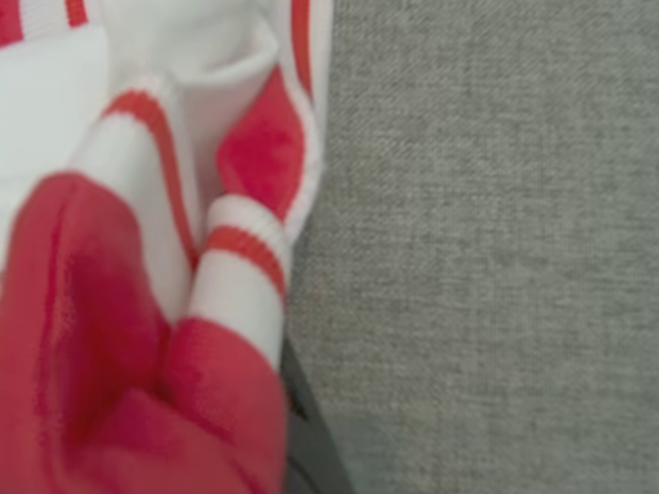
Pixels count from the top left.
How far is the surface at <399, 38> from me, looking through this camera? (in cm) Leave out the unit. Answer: 12.3
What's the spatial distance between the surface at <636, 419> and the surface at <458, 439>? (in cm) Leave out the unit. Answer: 2.5
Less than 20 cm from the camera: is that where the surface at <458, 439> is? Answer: Yep.
